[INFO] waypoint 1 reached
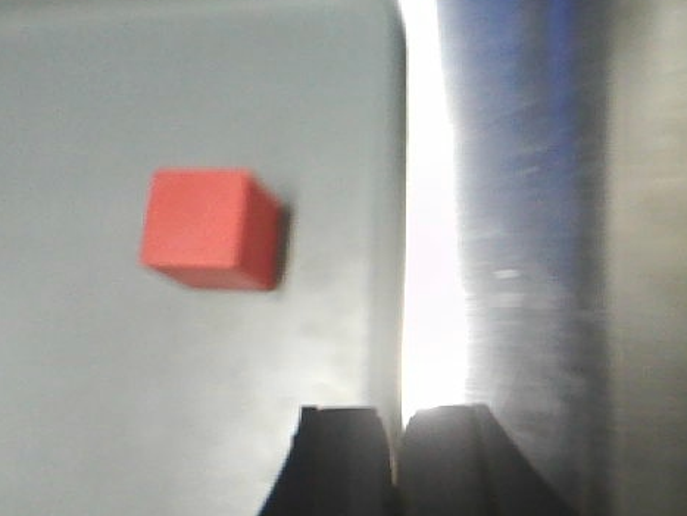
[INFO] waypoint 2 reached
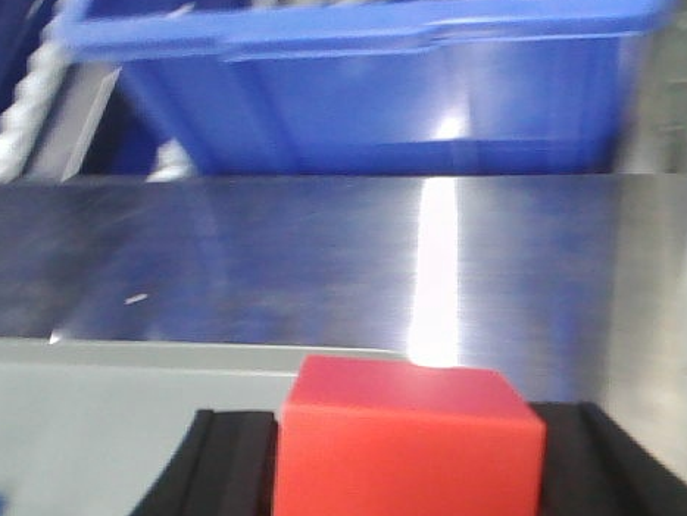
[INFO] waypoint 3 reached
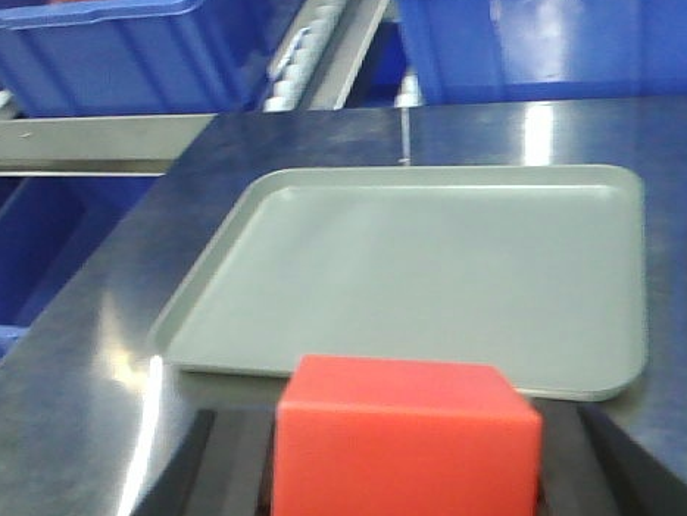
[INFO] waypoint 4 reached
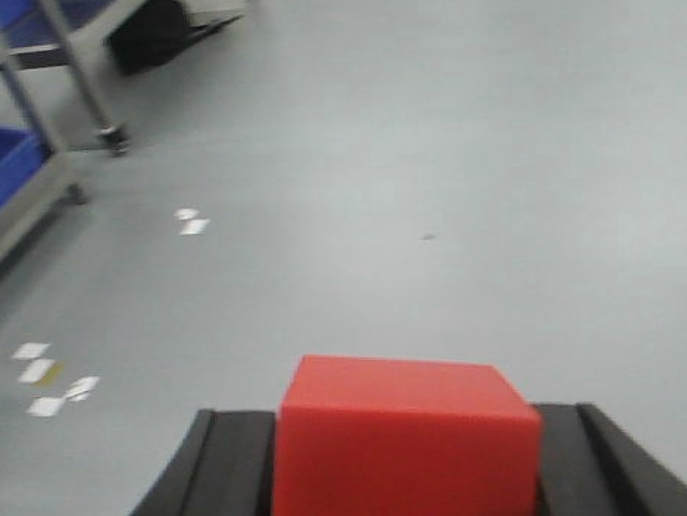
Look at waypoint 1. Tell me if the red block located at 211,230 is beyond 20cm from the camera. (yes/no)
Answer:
Yes
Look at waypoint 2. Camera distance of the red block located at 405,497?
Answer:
Approximately 9.5cm
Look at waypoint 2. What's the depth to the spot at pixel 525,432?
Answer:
Approximately 9.6cm
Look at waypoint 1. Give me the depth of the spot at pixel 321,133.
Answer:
Approximately 30.5cm
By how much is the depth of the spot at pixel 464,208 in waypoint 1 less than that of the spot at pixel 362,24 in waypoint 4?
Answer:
353.3cm
